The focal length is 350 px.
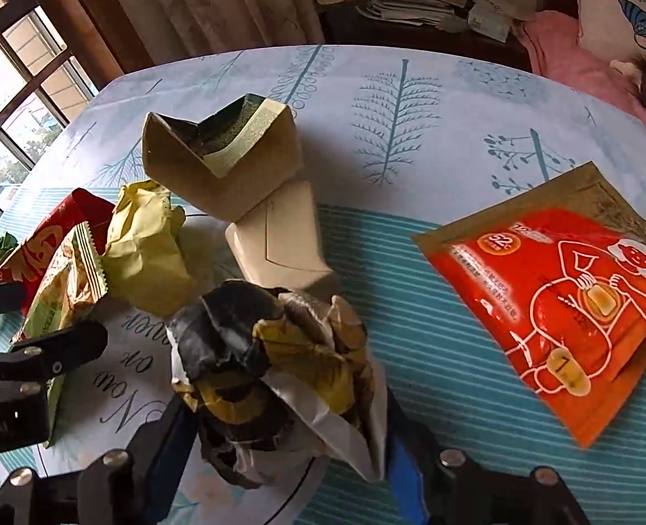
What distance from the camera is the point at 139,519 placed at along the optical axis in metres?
0.05

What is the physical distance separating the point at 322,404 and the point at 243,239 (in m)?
0.09

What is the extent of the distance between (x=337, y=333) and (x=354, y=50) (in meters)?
0.30

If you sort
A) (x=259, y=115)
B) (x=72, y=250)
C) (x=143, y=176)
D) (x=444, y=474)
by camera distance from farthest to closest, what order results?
(x=143, y=176) > (x=259, y=115) > (x=72, y=250) > (x=444, y=474)

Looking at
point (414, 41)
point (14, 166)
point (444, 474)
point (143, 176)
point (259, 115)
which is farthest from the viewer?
point (414, 41)

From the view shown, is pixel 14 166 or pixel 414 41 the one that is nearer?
pixel 14 166

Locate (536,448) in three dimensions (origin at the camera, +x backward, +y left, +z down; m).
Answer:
(-0.106, -0.092, 0.072)

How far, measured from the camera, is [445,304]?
146 mm

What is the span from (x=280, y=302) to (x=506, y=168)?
17.0cm

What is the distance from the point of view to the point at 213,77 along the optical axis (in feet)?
0.98

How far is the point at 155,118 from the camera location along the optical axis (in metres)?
0.12

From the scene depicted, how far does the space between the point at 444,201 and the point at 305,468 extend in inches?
5.74

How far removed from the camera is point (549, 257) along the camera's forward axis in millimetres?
127

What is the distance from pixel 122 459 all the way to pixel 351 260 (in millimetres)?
129

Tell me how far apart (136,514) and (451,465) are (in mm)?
75

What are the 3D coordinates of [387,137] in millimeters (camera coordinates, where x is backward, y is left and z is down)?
(-207, -42, -80)

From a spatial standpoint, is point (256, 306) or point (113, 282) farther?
point (113, 282)

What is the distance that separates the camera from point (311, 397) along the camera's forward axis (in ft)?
0.27

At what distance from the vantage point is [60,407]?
143mm

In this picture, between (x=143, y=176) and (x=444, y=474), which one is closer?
(x=444, y=474)

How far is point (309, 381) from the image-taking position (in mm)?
81

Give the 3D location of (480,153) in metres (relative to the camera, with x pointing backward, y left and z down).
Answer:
(-0.191, -0.099, -0.069)

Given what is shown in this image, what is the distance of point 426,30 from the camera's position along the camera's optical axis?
681 mm
